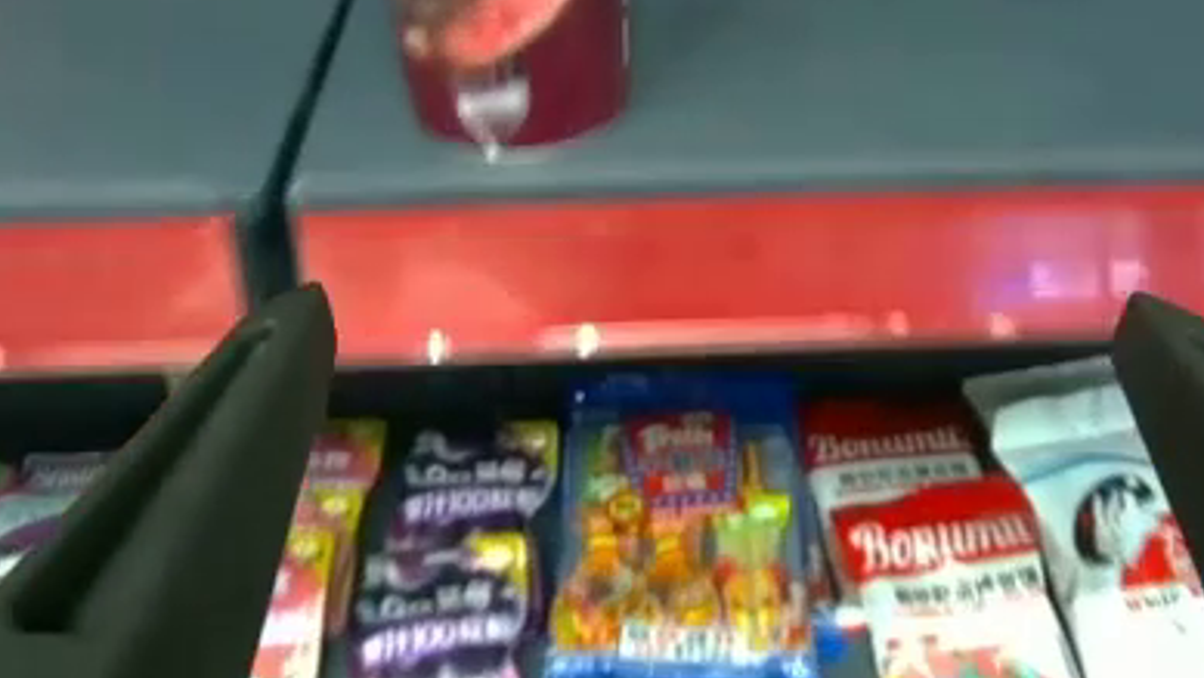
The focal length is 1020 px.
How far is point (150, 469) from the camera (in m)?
0.09
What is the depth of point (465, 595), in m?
0.64
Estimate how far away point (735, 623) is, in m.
0.60
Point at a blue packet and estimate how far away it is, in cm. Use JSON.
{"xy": [679, 620], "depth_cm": 60.2}
